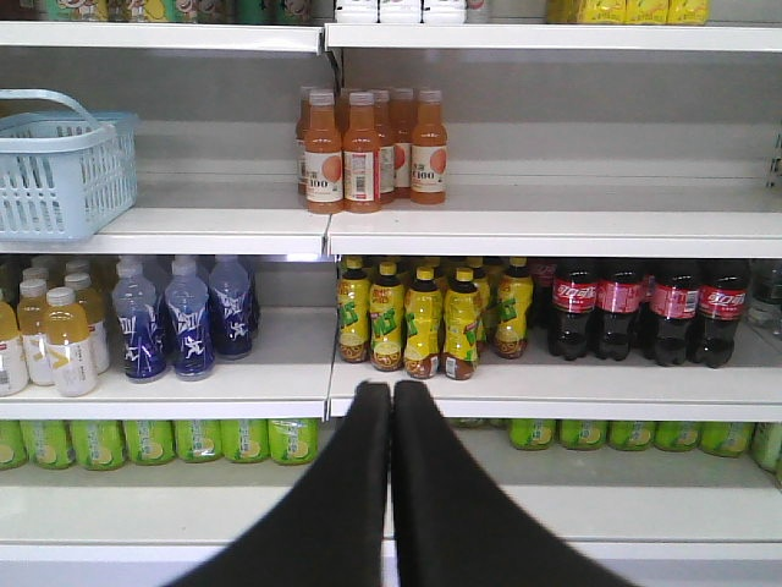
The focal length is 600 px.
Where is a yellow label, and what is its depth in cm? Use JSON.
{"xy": [462, 308], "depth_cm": 104.3}
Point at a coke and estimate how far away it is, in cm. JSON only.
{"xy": [726, 275], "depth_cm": 109.7}
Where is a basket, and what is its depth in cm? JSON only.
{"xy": [66, 162], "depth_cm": 83.8}
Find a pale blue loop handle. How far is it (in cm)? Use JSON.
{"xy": [44, 97], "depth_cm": 80.8}
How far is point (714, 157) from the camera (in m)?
1.24
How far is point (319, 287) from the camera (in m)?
1.35
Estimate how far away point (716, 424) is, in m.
1.25
